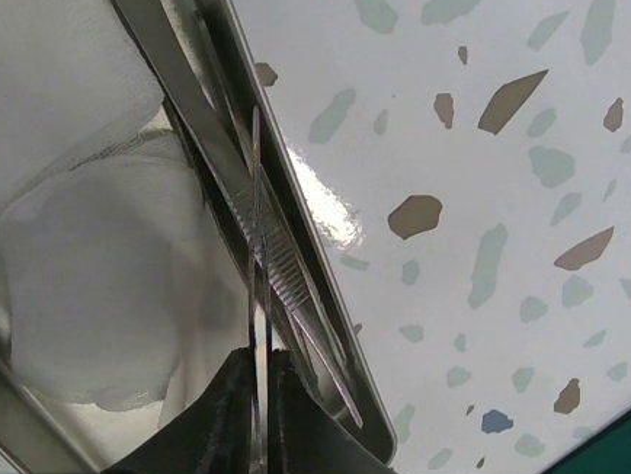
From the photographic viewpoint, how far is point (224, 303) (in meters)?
0.158

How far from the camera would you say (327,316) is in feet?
0.544

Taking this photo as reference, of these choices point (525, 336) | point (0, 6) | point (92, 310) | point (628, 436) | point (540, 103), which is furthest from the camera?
point (628, 436)

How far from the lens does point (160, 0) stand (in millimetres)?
128

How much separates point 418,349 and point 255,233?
0.287ft

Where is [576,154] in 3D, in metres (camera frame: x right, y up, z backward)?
(0.088, 0.028, -0.195)

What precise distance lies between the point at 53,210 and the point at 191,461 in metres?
0.071

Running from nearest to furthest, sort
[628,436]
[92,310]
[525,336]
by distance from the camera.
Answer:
[92,310] → [525,336] → [628,436]

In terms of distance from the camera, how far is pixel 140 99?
0.121 meters

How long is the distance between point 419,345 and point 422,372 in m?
0.013

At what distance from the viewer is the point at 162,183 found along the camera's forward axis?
0.134 m

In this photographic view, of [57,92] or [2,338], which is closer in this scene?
[57,92]

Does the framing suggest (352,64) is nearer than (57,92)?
No

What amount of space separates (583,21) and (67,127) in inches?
5.94

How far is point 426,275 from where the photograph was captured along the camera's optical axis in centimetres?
19.0

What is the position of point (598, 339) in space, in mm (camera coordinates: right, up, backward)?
(119, -43, -239)

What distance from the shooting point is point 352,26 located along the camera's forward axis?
149mm

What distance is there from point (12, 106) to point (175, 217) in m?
0.043

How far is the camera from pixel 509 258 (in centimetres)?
20.1

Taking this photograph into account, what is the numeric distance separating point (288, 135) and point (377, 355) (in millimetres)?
85

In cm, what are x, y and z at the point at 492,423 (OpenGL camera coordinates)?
(7.3, -7.8, -23.3)

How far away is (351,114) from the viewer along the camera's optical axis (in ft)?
0.518

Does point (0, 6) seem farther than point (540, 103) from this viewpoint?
No
